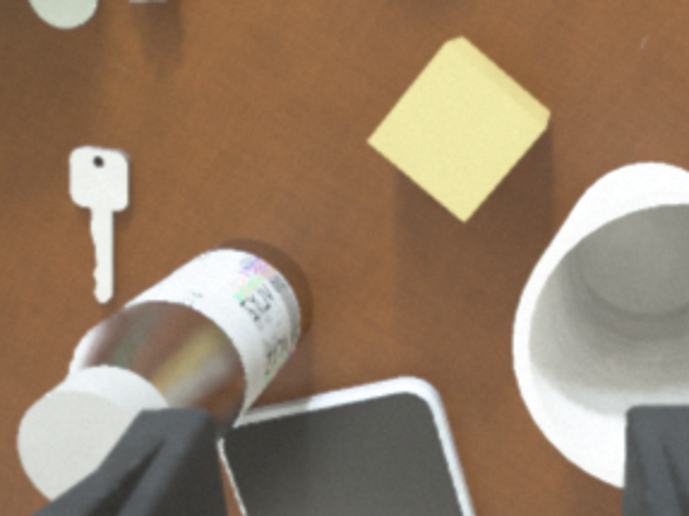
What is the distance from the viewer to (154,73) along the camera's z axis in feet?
0.94

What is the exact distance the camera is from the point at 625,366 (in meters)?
0.24

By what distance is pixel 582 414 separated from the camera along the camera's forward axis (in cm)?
20.7

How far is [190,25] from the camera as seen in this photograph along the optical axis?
11.04 inches
